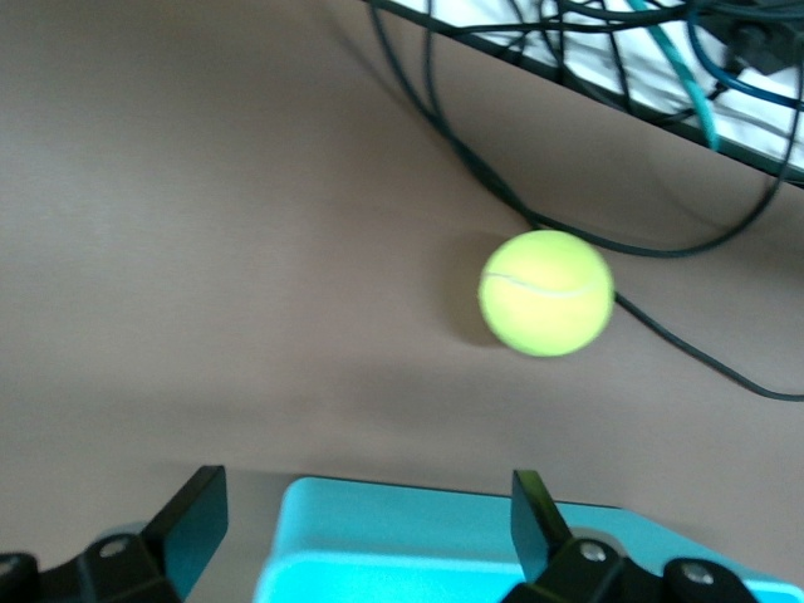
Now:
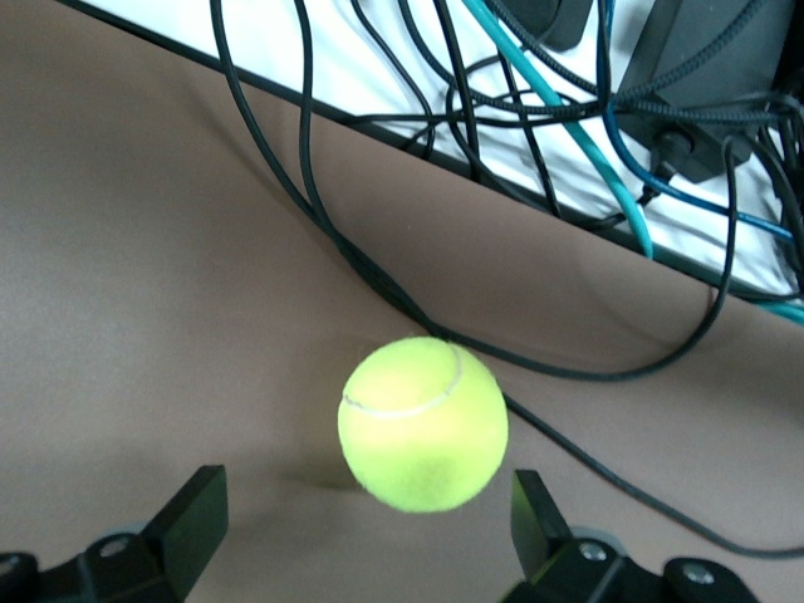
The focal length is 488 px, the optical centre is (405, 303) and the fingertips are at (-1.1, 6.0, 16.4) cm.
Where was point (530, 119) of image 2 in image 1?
[614, 24]
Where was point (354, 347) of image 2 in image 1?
[469, 230]
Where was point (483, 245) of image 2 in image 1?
[568, 143]
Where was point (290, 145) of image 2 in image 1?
[410, 59]
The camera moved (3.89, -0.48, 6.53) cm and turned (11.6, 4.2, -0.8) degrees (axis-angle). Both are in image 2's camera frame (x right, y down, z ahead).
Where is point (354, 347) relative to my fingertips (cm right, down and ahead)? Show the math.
Same point in image 1: (469, 230)
Lens distortion: small
With the camera's turn undone = (469, 230) rotated by (-11.6, -4.2, 0.8) degrees = (433, 330)
Parallax in x = 433 - 354 = 79 px
Pixels from centre = 433 - 405 = 28 px
Depth = (focal length * move right - pixels from centre * move ahead) / parallax = (488 * 3.89 - 28 * 6.53) / 79 = (1898.32 - 182.84) / 79 = 1715.48 / 79 = 21.7 cm
Right of the camera = (x - centre x) * depth / focal length = (354 - 405) * 21.7 / 488 = -2.3 cm
Down from the camera = (y - centre y) * depth / focal length = (347 - 303) * 21.7 / 488 = 2.0 cm
Offset = (right, down, depth) - fingertips = (-2.3, 2.0, 21.7) - (-1.1, 6.0, 16.4) = (-1.2, -4.0, 5.3) cm
Is that point where the fingertips would close? no
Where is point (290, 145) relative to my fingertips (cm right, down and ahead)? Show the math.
Same point in image 1: (410, 59)
Lens distortion: small
With the camera's turn undone = (410, 59) rotated by (-11.6, -4.2, 0.8) degrees = (378, 172)
Parallax in x = 378 - 290 = 88 px
Pixels from centre = 378 - 405 = -27 px
Depth = (focal length * move right - pixels from centre * move ahead) / parallax = (488 * 3.89 - (-27) * 6.53) / 88 = (1898.32 - (-176.31)) / 88 = 2074.63 / 88 = 23.6 cm
Right of the camera = (x - centre x) * depth / focal length = (290 - 405) * 23.6 / 488 = -5.6 cm
Down from the camera = (y - centre y) * depth / focal length = (145 - 303) * 23.6 / 488 = -7.6 cm
Offset = (right, down, depth) - fingertips = (-5.6, -7.6, 23.6) - (-1.1, 6.0, 16.4) = (-4.5, -13.6, 7.2) cm
Is that point where the fingertips would close? no
